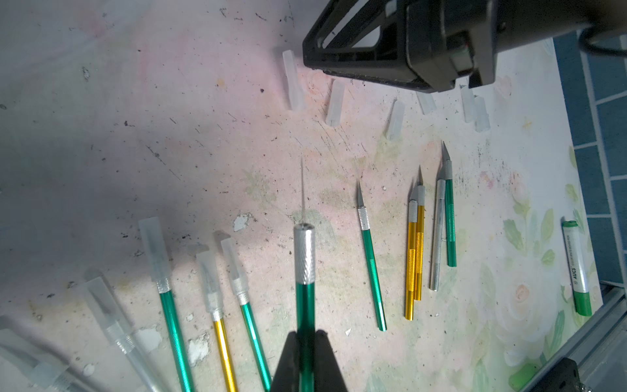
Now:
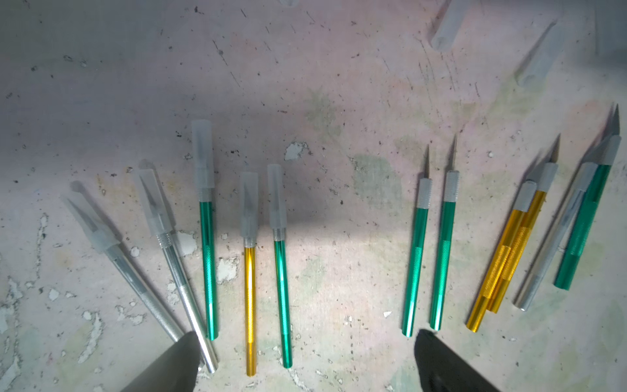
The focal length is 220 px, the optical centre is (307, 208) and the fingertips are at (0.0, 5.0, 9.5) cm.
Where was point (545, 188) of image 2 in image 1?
[422, 203]
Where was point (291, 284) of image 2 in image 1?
[264, 339]
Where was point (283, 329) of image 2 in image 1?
[265, 383]
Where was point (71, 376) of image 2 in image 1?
out of view
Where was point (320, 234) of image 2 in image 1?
[279, 285]
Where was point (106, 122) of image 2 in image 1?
[36, 243]
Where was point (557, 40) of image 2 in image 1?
[400, 109]
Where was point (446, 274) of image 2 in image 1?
[379, 284]
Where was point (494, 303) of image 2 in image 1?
[417, 293]
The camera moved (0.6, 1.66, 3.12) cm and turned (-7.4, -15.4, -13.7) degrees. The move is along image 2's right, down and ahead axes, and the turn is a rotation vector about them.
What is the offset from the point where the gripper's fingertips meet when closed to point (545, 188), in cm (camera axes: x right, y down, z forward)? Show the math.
Match in image 1: (422, 203)
Lens distortion: small
Without the rotation = (422, 203) rotated by (7.4, 15.4, 13.7) degrees = (513, 212)
Shift in x = 513 - 545 = -32 px
Pixels from centre = 513 - 307 = 206 px
Depth = (focal length × move right - pixels from centre × move ahead) / shift = (220 × 0.6 - 206 × 3.12) / (-32) = (132 - 642.72) / (-32) = -510.72 / (-32) = 16.0 cm
Right of the camera = (x - centre x) × depth / focal length = (545 - 307) × 16.0 / 220 = 17.3 cm
Down from the camera = (y - centre y) × depth / focal length = (188 - 208) × 16.0 / 220 = -1.5 cm
From the fingertips = (right, down, depth) - fingertips = (17.3, -1.5, 16.0) - (0.0, 5.0, 9.5) = (17.3, -6.5, 6.5) cm
Would closing now pinch that exact spot? no
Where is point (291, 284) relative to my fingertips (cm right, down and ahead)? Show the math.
Match in image 1: (264, 339)
Lens distortion: small, but non-square pixels can throw off triangulation
Depth by eye ≈ 16.2 cm
Right of the camera ≈ -1.1 cm
Down from the camera ≈ 5.3 cm
From the fingertips = (right, down, depth) - fingertips = (-1.1, 5.3, 16.2) - (0.0, 5.0, 9.5) = (-1.1, 0.3, 6.7) cm
Would closing now pinch that exact spot? no
